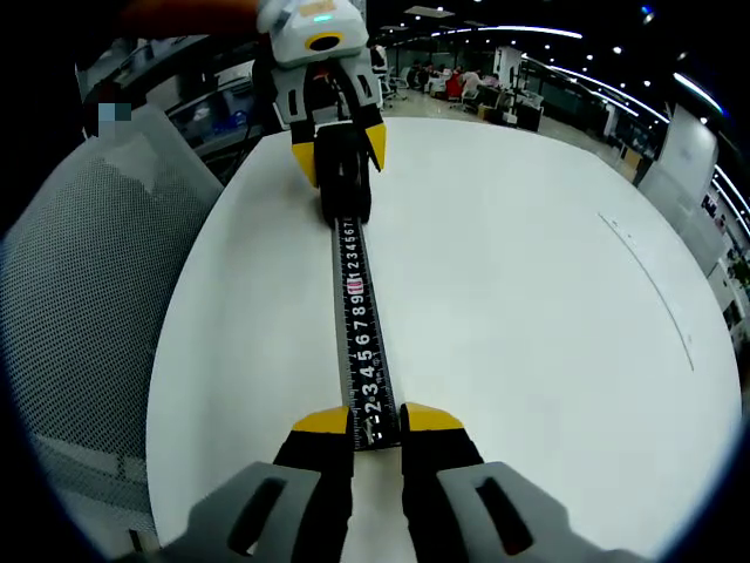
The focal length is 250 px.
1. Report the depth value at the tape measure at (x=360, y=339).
approximately 5.6 inches
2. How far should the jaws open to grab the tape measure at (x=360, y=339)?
approximately 1.0 inches
